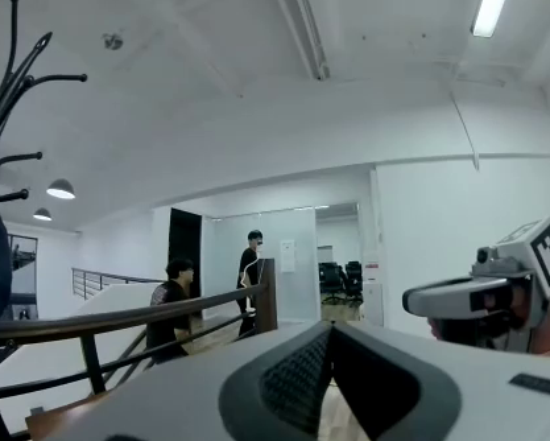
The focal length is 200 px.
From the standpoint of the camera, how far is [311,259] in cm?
392.7

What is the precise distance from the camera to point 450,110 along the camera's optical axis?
146.3cm

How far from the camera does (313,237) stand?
4.00 metres

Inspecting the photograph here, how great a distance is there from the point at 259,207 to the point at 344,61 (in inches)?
131.76

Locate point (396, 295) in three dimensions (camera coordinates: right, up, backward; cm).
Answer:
(107.4, -69.2, -151.9)

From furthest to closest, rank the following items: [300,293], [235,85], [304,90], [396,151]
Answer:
[300,293] > [235,85] > [304,90] > [396,151]

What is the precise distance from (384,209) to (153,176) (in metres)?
3.53

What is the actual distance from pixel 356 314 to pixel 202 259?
3659mm

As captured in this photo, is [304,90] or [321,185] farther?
[321,185]

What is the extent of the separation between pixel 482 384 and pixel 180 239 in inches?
187.27

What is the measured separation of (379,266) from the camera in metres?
2.75

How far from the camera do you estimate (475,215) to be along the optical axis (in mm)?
1276

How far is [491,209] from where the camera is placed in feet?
3.94

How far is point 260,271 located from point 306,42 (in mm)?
2543

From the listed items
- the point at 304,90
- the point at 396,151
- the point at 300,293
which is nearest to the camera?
the point at 396,151

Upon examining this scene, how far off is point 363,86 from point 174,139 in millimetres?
2937

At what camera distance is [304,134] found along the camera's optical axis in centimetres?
214.9

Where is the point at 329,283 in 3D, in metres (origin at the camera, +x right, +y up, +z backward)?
(1.320, -1.596, -4.762)

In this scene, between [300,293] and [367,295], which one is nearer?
[367,295]

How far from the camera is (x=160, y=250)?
3695mm

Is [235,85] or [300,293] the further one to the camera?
[300,293]

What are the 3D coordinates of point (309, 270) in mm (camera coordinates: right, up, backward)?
(668, -1003, -3917)

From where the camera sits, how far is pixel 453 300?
131 mm
